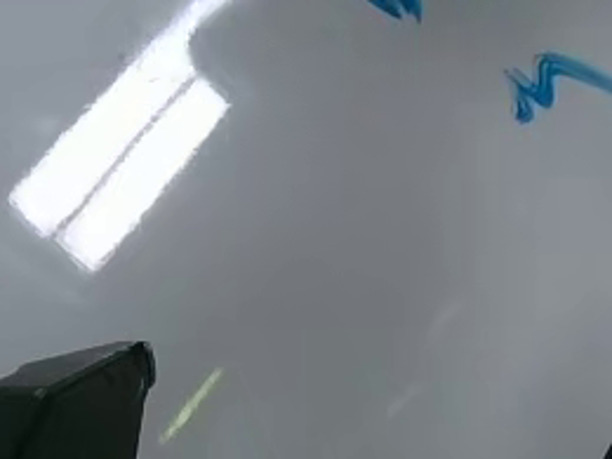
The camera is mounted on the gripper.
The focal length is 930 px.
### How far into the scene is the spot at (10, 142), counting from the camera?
171 mm

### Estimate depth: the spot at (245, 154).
184 mm

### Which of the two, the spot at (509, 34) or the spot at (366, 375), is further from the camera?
The spot at (509, 34)

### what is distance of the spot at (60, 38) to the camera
179 mm

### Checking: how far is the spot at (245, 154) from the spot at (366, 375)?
49 mm

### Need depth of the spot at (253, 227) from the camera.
181 mm

